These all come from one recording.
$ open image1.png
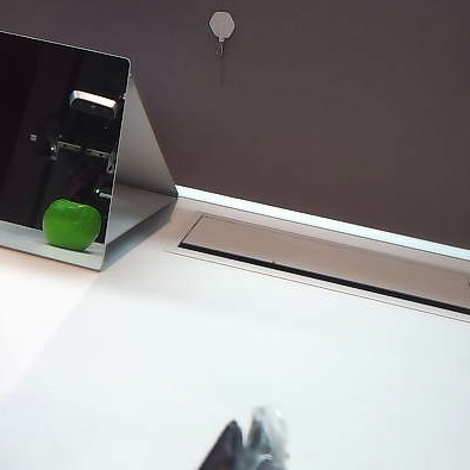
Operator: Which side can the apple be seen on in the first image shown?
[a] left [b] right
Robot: [a] left
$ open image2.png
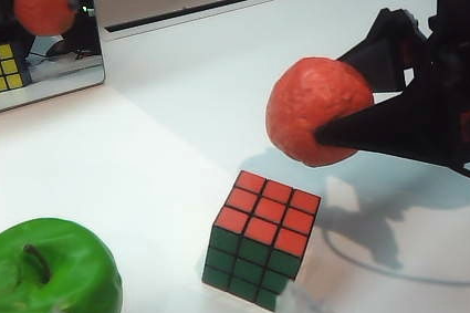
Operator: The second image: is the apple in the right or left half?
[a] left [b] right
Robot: [a] left
